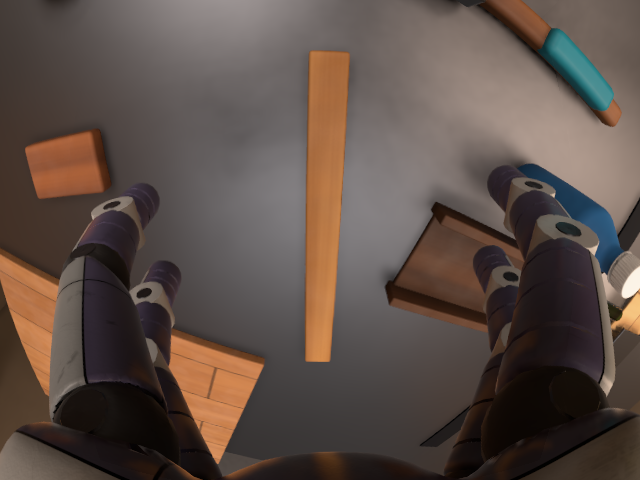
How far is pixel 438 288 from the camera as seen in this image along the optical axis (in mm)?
371

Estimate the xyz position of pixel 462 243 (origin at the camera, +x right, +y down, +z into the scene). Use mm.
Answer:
(159, 4, 339)

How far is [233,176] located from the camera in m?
0.312

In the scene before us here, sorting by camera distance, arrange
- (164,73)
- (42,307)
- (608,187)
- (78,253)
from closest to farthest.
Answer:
(78,253)
(164,73)
(608,187)
(42,307)

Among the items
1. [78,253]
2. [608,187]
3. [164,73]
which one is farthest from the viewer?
[608,187]

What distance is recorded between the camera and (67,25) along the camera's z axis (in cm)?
21.8

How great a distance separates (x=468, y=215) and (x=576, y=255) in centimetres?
26.3

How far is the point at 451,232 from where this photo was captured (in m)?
0.333

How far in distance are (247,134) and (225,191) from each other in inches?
2.53

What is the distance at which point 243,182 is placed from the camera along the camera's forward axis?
0.315 meters

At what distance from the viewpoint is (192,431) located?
107 millimetres

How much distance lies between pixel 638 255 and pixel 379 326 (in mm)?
467

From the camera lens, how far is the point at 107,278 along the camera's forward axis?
9.1cm

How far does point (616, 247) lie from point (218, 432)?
0.688 m

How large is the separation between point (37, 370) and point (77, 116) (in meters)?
0.630

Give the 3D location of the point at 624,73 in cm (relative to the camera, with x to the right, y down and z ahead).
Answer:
(36.5, -20.0, 23.0)

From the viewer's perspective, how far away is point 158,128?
0.285 metres

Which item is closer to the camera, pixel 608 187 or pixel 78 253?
pixel 78 253

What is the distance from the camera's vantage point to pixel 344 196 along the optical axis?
322mm

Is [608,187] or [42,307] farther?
[42,307]

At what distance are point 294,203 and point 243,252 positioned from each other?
3.30 inches

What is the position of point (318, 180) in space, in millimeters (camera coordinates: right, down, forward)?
(-1, -56, 301)
